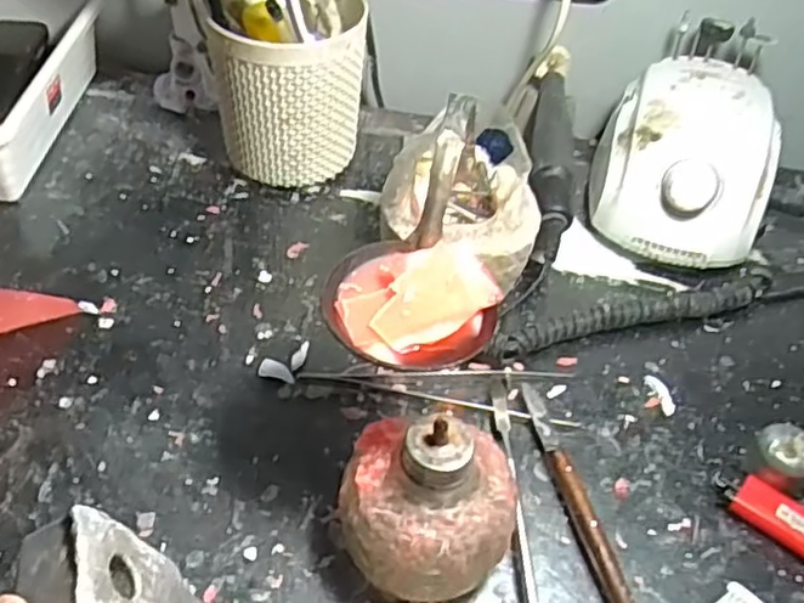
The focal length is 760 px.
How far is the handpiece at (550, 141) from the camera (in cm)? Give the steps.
Endpoints: (547, 59), (554, 261)
True span ≈ 13.1 cm
Span in pixels = √((554 - 547)² + (261 - 59)²) = 202 px
Depth = focal length × true span / span in pixels = 760 × 13.1 / 202 = 49.3 cm
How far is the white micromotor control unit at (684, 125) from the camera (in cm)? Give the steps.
Endpoints: (685, 12), (685, 267)
True span ≈ 16.9 cm
Span in pixels = 267 - 12 = 255 px
Depth = focal length × true span / span in pixels = 760 × 16.9 / 255 = 50.4 cm
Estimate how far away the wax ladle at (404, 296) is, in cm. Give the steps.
Endpoints: (475, 100), (328, 324)
True span ≈ 11.5 cm
Span in pixels = √((475 - 328)² + (324 - 100)²) = 268 px
Depth = focal length × true span / span in pixels = 760 × 11.5 / 268 = 32.6 cm
